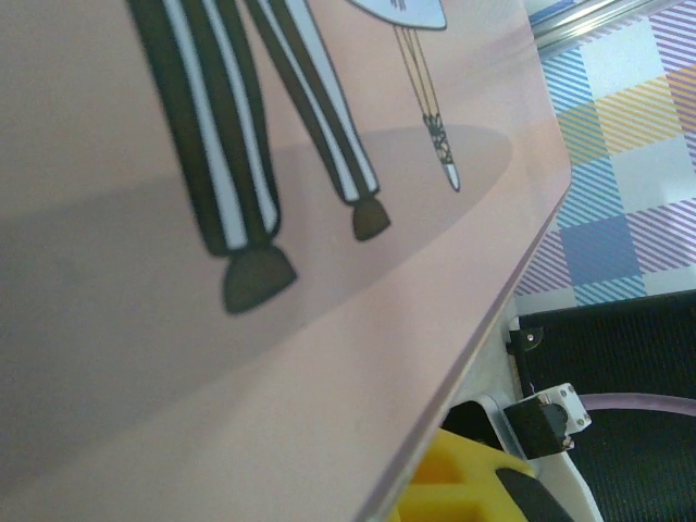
The camera is separated from the surface at [622, 78] by 61 cm.
The segment joining the surface at [666, 474] and the surface at [607, 253] has a length of 31 cm.
Looking at the surface at [595, 245] and the surface at [666, 474], the one further back is the surface at [595, 245].
The depth of the surface at [524, 442] is 18 cm.
